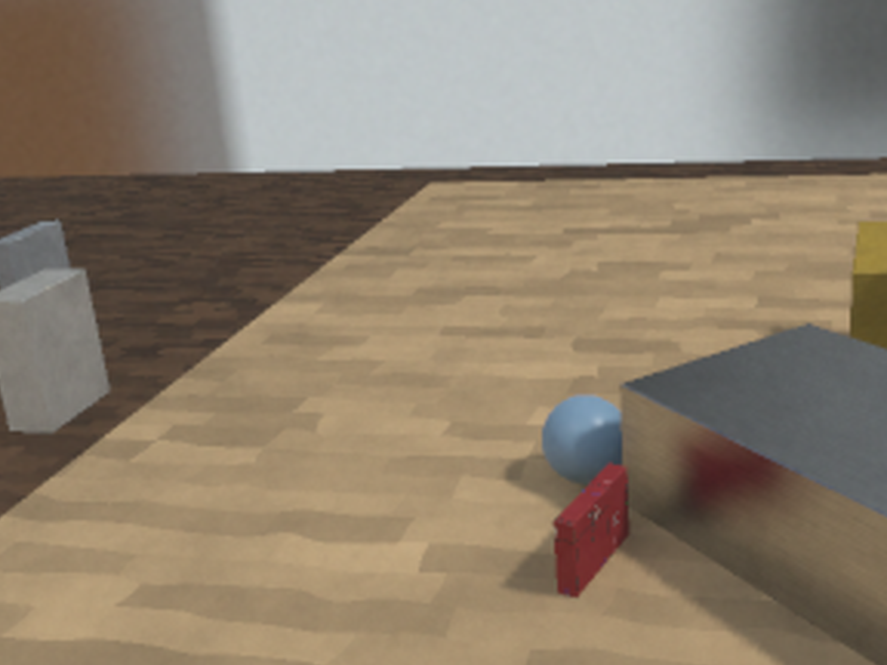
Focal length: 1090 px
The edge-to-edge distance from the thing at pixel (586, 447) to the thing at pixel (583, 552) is 0.030 m.
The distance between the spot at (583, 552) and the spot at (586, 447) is 0.075 m.
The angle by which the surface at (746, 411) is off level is 0 deg.
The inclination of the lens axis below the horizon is 20 deg.
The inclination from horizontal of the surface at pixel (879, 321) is 90 deg.
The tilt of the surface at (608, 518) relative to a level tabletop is 90 deg.
